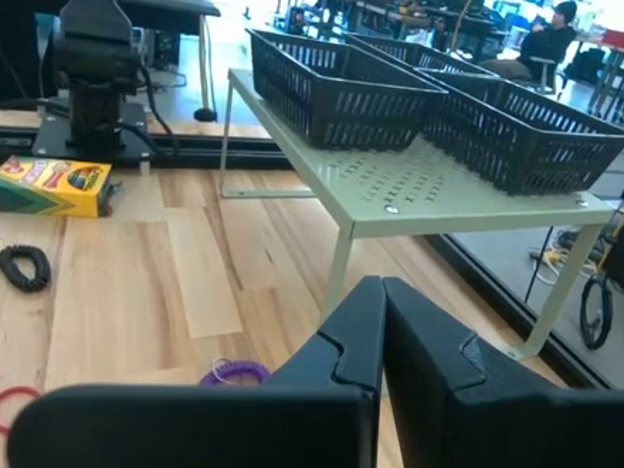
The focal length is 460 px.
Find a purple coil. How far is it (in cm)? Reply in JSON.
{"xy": [243, 368], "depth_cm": 32.9}
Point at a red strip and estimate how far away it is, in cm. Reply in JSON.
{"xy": [19, 390], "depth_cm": 28.3}
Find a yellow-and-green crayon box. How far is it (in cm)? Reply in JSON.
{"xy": [34, 186], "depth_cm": 44.0}
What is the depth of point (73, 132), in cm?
54.3
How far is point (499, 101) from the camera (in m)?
0.45
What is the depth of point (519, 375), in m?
0.06
